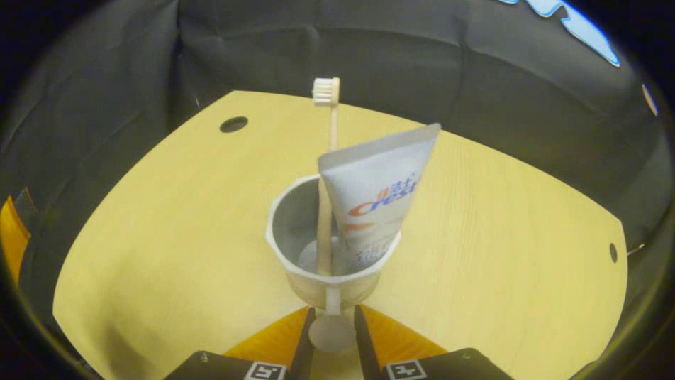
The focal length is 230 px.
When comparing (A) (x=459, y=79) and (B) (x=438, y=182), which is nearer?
(B) (x=438, y=182)

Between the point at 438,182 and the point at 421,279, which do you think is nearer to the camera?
the point at 421,279

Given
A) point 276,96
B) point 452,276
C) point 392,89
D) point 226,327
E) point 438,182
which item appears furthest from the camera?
point 276,96

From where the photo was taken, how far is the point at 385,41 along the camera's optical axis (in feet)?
1.163

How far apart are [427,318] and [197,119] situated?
571mm

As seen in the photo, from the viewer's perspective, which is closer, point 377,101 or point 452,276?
point 452,276

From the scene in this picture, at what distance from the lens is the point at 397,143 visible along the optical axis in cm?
7.6

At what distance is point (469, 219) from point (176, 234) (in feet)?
1.228

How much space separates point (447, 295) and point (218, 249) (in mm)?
253

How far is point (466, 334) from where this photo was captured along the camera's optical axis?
157 mm

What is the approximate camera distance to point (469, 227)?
249 millimetres

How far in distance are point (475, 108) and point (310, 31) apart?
0.396 meters

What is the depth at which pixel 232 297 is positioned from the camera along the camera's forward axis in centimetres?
18.6

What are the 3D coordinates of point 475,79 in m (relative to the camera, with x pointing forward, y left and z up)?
(0.323, -0.255, 0.239)

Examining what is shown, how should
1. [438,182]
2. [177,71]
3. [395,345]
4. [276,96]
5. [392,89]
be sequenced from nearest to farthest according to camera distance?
[395,345] → [438,182] → [392,89] → [276,96] → [177,71]

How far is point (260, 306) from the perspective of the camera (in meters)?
0.183

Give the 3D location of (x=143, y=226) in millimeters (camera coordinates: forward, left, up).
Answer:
(236, 279, -52)

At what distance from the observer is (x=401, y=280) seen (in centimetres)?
20.5

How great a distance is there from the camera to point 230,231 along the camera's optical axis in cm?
24.0

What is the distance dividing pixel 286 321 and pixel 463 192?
0.284 m

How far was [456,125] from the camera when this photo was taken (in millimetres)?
409

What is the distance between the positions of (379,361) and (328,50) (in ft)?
1.829

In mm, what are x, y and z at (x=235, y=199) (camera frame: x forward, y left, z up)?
(272, 131, -12)
